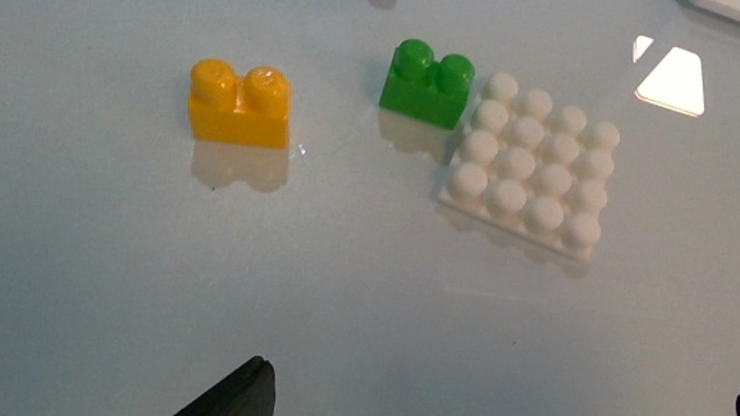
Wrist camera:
If the hand keeps moving straight where it points, how far until the fingertips are level with the green two-stud brick at x=428, y=89 (cm)? Answer in a sentence.
The remaining forward travel before the fingers are even with the green two-stud brick at x=428, y=89 is 34.8 cm.
Report the distance the yellow block at x=233, y=109 lies ahead of the fingertips along the gripper's heading. Answer in cm. Answer in a sentence.
Depth-wise, along the approach, the yellow block at x=233, y=109 lies in front of the fingers by 28.6 cm.
Please report the left/right offset of the green two-stud brick at x=428, y=89 from the gripper. Answer in cm. Answer in a sentence.
The side-to-side move that centers the gripper on the green two-stud brick at x=428, y=89 is 2.7 cm to the left.
left or right of the gripper, the yellow block at x=233, y=109? Answer in a sentence.
Relative to the end effector, the yellow block at x=233, y=109 falls on the left.
